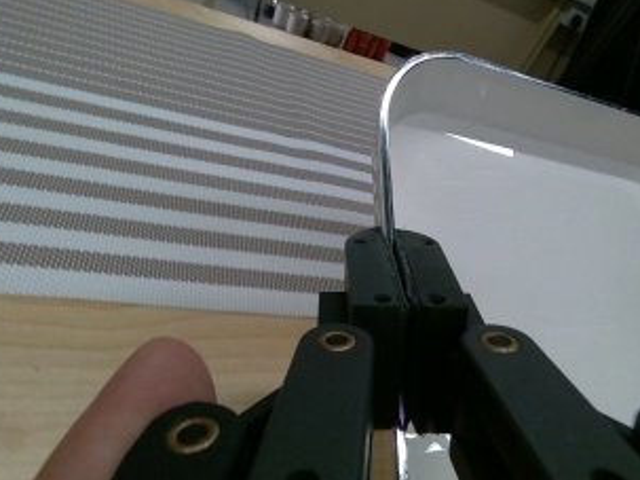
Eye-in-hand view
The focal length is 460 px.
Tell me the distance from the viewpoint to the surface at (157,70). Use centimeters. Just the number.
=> 32.4
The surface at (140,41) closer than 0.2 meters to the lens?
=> No.
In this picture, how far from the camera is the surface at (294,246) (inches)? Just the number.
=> 9.9
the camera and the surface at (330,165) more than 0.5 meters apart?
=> No.
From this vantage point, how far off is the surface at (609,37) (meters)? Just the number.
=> 1.191
